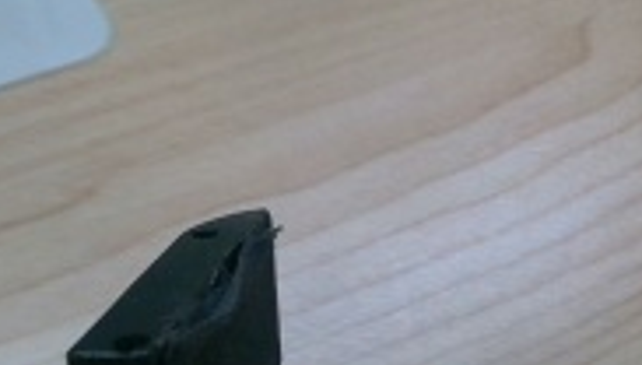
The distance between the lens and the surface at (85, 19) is 20 cm.
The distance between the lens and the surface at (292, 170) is 17 cm.
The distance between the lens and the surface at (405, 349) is 15 cm.
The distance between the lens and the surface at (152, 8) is 20 cm.
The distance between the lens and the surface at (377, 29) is 20 cm.
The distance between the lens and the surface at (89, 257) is 16 cm.
